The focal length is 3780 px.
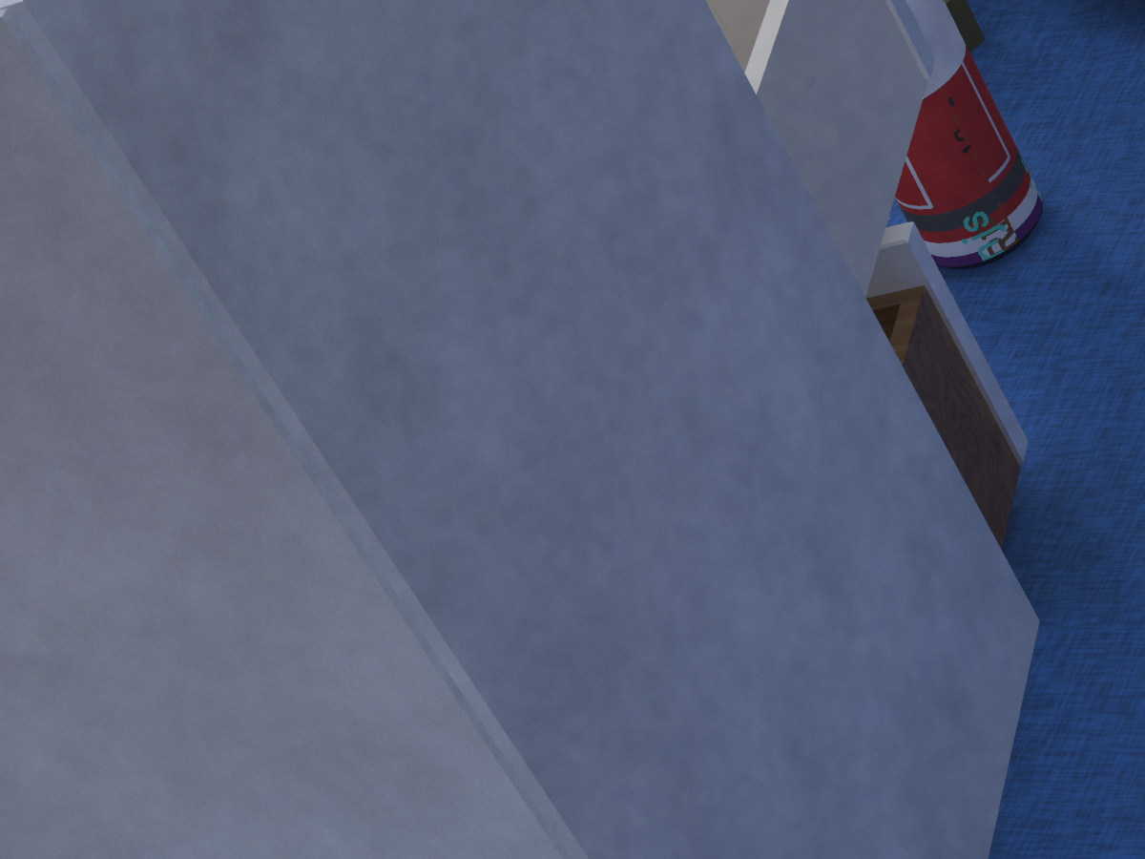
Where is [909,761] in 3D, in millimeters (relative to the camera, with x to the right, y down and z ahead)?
(110, 108, 1231)

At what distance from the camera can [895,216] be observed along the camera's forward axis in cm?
159.8

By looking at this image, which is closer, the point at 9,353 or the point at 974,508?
the point at 9,353

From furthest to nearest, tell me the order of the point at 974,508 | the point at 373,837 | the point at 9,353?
the point at 974,508, the point at 373,837, the point at 9,353

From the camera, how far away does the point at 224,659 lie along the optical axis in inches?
39.66

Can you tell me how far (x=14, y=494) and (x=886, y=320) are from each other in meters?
0.466

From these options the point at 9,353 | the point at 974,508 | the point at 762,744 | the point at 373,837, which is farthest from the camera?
the point at 974,508

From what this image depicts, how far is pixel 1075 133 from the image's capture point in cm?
158.2

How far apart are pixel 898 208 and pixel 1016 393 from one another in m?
0.163

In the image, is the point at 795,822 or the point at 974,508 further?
the point at 974,508

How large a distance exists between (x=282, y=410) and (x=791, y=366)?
301mm

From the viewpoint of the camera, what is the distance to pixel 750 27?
139.4 centimetres

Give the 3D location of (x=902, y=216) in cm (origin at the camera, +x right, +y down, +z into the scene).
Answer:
(13.9, -9.0, 159.6)

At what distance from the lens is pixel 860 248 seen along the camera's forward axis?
1317 mm

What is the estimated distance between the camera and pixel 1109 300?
1482 mm

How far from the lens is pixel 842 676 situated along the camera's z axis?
1.198 meters

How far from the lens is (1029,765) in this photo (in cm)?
129.8

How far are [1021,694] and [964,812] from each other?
7.7cm

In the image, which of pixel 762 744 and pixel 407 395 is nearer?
pixel 407 395

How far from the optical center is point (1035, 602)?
136.2 centimetres

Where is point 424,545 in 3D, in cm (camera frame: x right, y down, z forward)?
(-3.9, 3.0, 98.7)

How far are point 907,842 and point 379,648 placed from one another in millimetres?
288

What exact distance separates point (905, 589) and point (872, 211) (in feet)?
0.499
